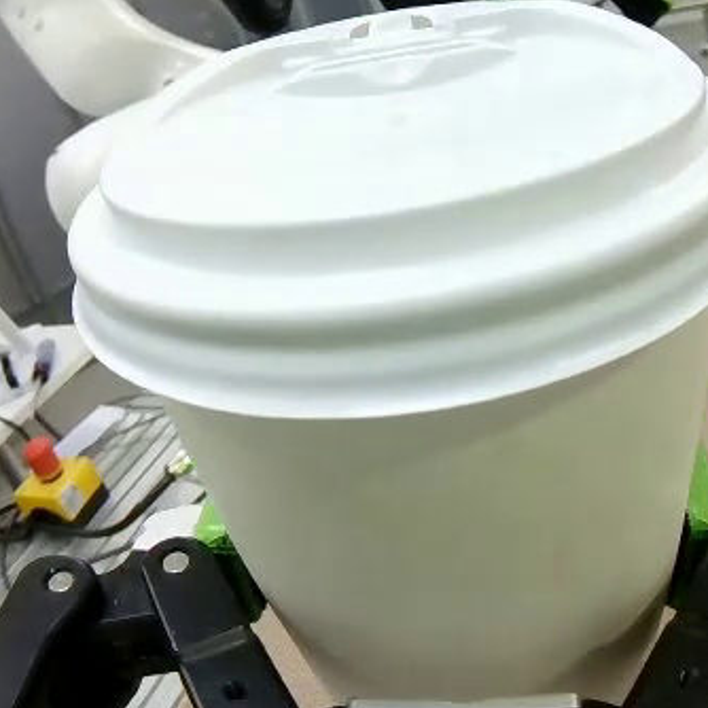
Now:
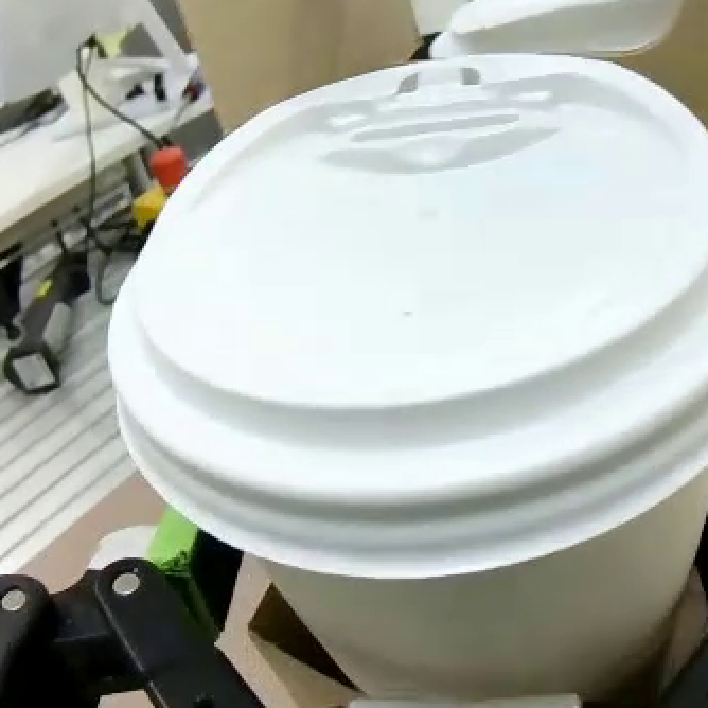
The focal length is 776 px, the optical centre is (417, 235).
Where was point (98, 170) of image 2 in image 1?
out of view
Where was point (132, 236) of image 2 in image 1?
[22, 522]
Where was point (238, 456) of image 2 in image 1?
on the gripper
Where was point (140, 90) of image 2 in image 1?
out of view
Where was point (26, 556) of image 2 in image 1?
out of view
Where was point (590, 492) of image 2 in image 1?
on the gripper
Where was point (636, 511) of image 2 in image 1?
on the gripper
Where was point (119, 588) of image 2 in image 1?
on the gripper
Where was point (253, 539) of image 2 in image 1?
on the gripper
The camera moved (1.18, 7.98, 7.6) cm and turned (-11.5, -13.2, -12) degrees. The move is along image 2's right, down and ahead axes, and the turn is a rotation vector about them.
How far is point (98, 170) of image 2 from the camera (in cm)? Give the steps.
Same point in image 1: out of view, so can't triangulate
Estimated depth ~ 80.3 cm
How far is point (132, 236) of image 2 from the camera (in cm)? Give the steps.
Same point in image 1: (22, 522)
Lens distortion: too large to triangulate
Estimated depth ~ 83.1 cm
